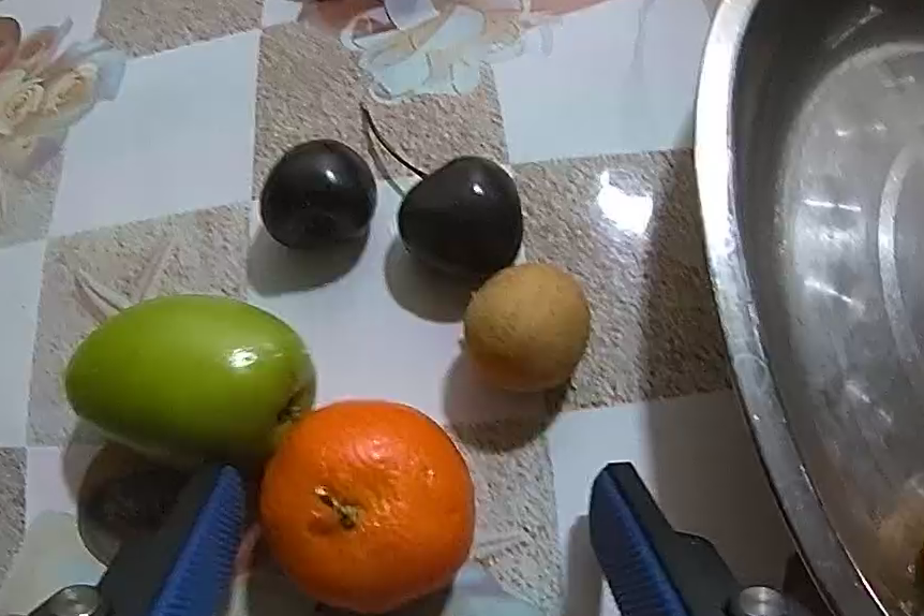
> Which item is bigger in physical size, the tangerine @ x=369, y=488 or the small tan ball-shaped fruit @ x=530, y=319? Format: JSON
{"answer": "tangerine"}
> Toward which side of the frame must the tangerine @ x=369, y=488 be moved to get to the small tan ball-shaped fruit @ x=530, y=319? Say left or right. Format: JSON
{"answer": "right"}
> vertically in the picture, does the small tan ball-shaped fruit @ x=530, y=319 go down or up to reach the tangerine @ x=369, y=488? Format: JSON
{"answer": "down"}
